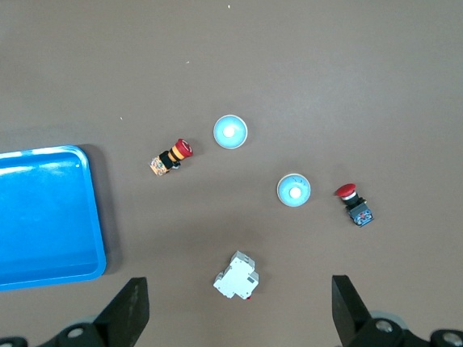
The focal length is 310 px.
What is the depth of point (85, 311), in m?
0.64
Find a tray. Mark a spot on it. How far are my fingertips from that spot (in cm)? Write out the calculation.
Where the fingertips would meet: at (239, 282), depth ≈ 16.4 cm
Tray: at (51, 239), depth ≈ 62.0 cm
Forward = object depth - fingertip depth = 62.0 - 16.4 = 45.6 cm
Right of the fingertips ≈ -40.8 cm
Down from the fingertips ≈ 8.3 cm
Total distance = sqrt(forward^2 + right^2 + down^2) = sqrt(45.6^2 + (-40.8)^2 + 8.3^2) = 61.7 cm
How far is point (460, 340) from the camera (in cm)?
9.3
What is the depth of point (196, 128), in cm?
59.7
